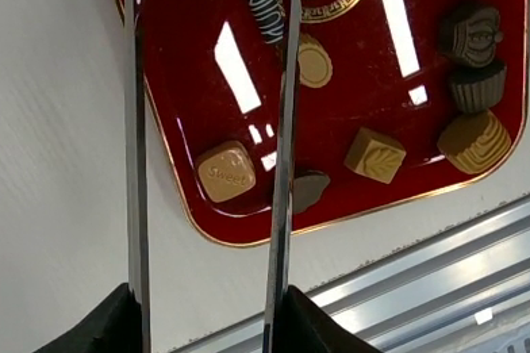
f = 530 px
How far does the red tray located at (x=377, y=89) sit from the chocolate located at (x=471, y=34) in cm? About 4.5 centimetres.
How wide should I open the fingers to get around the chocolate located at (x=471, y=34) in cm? About 2.6 centimetres.
